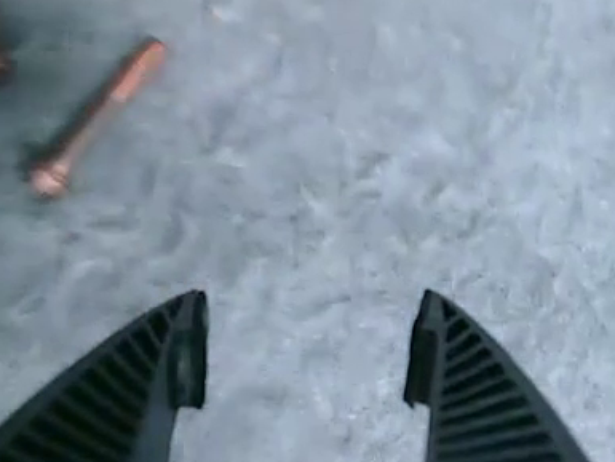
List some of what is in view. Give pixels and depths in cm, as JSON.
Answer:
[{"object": "bolts", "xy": [93, 119], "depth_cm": 27.4}]

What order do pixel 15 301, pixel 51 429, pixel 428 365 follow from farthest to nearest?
1. pixel 15 301
2. pixel 428 365
3. pixel 51 429

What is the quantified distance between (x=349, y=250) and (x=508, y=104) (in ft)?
0.30

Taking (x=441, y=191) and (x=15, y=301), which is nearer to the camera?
(x=15, y=301)

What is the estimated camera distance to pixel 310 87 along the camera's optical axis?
11.42 inches

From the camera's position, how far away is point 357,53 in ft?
0.97

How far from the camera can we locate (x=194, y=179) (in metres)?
0.28

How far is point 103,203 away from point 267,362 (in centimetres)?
8.7

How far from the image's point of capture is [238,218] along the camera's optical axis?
28.0 cm

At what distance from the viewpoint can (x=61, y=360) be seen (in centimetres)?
26.6

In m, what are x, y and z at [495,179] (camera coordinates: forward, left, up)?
(0.294, -0.076, 0.021)

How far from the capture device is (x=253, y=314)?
276 mm

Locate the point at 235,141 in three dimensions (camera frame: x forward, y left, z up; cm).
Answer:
(28.3, 2.9, 3.6)

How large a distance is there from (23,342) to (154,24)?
0.13 meters

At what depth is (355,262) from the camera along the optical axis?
0.929ft

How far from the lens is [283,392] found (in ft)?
0.90

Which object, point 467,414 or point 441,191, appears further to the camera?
point 441,191

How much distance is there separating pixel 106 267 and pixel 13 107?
0.07 meters
